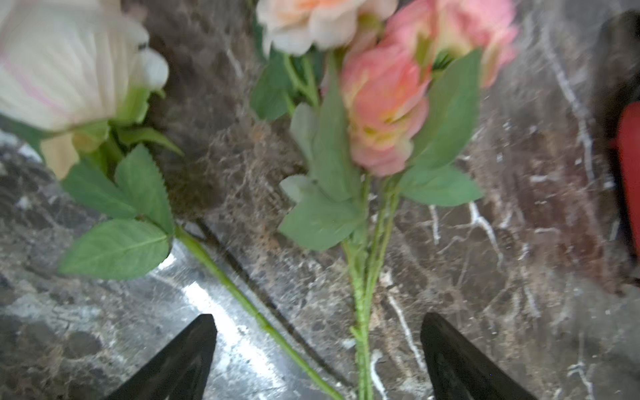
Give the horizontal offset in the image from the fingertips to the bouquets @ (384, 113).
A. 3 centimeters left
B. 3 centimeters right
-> B
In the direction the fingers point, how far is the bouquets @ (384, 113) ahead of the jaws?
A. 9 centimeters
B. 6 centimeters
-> B
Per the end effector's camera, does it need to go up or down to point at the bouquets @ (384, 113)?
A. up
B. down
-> A
